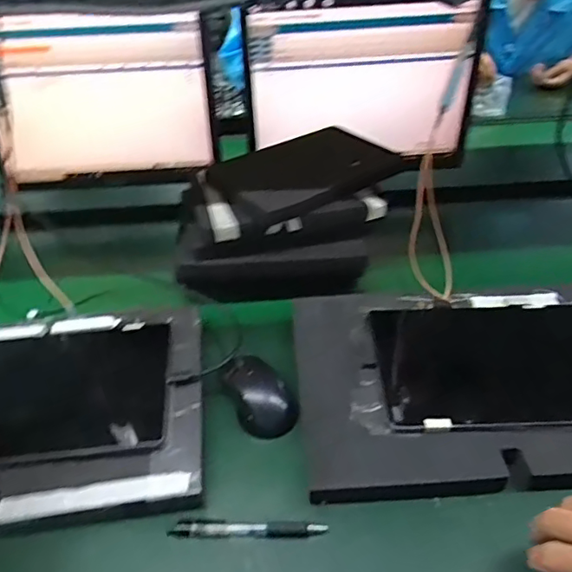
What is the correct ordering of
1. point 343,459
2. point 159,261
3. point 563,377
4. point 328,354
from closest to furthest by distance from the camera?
point 343,459 → point 328,354 → point 563,377 → point 159,261

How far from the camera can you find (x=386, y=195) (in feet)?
2.389

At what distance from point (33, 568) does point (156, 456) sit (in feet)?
0.438

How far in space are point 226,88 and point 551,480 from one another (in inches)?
26.07

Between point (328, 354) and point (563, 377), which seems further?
point (563, 377)

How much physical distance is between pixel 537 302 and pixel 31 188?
0.773 metres

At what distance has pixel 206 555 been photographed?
480 mm

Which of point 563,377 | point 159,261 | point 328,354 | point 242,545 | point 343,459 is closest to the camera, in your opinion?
point 242,545

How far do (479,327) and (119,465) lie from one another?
516 millimetres

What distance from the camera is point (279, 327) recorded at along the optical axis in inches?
26.08

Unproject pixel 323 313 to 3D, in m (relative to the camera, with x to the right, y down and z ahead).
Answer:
(0.046, 0.033, 0.672)

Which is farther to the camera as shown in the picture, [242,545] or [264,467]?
[264,467]

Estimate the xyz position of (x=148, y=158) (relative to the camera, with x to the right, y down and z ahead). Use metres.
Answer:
(-0.224, -0.208, 0.887)

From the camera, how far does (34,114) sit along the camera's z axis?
833 millimetres

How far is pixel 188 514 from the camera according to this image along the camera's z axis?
51.1cm

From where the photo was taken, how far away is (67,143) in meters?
0.869

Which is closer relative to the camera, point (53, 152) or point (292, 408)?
point (292, 408)

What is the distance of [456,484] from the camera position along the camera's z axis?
514 mm

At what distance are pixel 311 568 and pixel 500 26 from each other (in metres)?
1.424

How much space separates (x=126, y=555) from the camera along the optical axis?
48.6 centimetres

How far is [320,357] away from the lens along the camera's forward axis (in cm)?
61.9

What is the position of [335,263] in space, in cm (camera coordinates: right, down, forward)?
(6.4, -3.0, 70.3)

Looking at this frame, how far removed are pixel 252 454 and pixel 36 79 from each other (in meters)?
0.639
